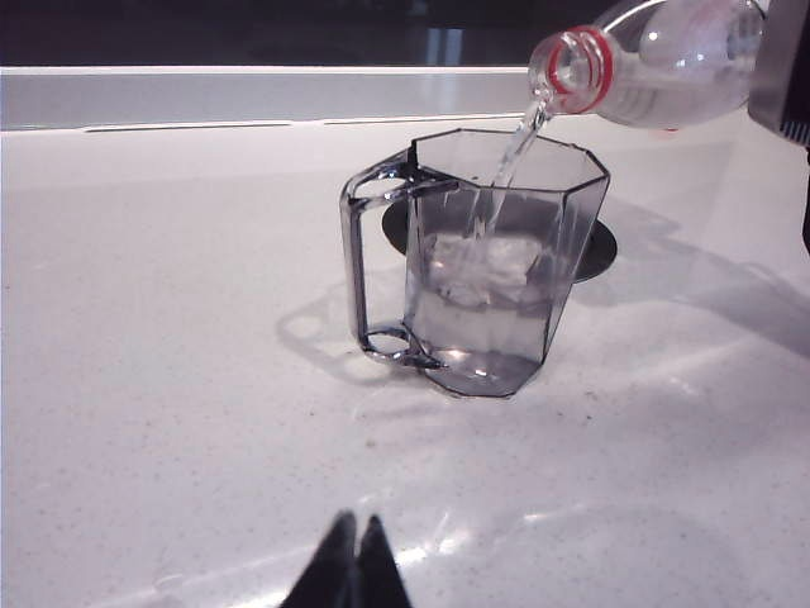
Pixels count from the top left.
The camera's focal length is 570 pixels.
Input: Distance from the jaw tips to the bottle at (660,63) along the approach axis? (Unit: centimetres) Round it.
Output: about 21 cm
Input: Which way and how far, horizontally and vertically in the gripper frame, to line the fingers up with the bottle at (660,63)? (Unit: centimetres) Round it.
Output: 11 cm right / 5 cm up
